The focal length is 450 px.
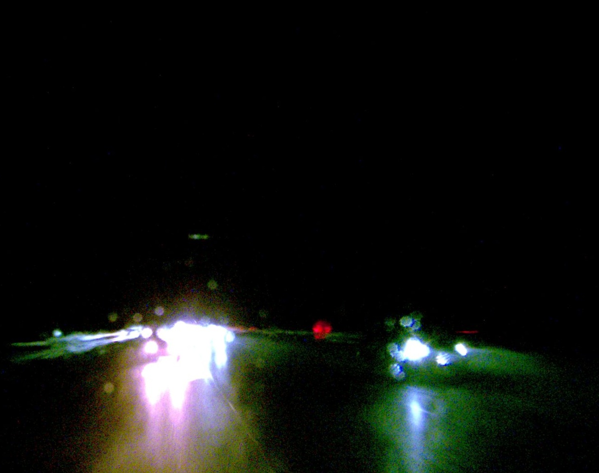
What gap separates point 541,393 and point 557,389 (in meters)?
1.00

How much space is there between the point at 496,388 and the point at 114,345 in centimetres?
2990

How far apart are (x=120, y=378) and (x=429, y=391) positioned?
897 centimetres

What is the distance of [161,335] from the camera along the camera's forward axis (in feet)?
65.9

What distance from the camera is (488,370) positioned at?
15.6 m

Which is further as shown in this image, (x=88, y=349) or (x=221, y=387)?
(x=88, y=349)

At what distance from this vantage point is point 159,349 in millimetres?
19893

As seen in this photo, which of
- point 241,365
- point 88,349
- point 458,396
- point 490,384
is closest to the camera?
point 458,396

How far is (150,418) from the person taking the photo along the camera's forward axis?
7318 millimetres

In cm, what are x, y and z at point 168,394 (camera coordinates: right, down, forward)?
(-308, 375, 1010)

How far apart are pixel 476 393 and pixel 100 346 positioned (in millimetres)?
27904

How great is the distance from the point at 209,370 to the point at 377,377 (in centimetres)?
599

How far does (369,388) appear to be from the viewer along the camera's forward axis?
11311 millimetres

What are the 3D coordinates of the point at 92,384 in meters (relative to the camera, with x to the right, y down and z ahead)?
(-5.99, 4.21, 11.80)

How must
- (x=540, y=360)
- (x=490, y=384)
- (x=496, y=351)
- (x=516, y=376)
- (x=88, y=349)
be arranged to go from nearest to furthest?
(x=490, y=384)
(x=516, y=376)
(x=540, y=360)
(x=496, y=351)
(x=88, y=349)

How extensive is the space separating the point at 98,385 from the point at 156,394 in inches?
117

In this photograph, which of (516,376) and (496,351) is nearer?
(516,376)

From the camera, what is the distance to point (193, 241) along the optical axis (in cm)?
2788

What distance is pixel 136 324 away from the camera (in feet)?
221

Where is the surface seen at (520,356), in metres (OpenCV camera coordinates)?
(8.62, 4.88, 19.88)

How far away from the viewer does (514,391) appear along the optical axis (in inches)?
430

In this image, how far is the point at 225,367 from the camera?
16738 millimetres
